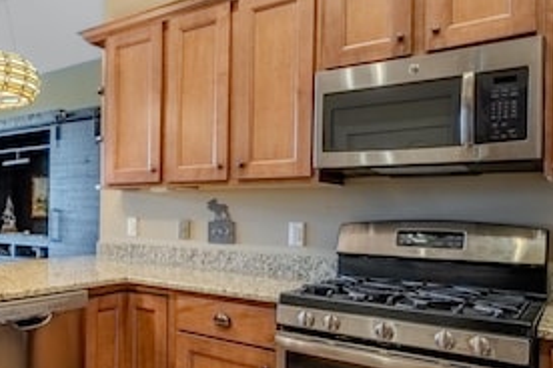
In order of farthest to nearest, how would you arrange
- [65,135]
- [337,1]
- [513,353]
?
[65,135], [337,1], [513,353]

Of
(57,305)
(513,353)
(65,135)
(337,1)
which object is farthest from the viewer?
(65,135)

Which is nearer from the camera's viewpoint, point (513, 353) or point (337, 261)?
point (513, 353)

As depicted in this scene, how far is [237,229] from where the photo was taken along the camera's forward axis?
2.83m

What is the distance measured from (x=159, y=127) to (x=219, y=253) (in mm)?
764

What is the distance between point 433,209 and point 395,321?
30.0 inches

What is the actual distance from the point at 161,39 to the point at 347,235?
4.56 feet

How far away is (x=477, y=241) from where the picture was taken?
225 centimetres

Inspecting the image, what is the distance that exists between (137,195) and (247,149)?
0.97 m

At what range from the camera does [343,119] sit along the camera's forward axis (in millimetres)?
2305

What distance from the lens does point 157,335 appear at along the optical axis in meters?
2.34

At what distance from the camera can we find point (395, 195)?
2512mm

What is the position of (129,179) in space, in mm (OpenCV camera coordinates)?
(-834, -28, 2804)

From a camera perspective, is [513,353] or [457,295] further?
[457,295]

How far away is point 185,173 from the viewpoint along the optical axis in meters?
2.65

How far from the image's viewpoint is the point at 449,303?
6.25 ft

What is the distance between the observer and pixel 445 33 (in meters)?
2.18

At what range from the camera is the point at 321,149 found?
2321mm

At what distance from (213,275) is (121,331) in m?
0.54

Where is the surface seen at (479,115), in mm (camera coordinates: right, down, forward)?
(667, -231, 2075)

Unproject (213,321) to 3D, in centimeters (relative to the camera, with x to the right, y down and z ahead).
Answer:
(-28, 59, 221)

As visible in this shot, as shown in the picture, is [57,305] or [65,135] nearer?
[57,305]

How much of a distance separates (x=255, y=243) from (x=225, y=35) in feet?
3.49
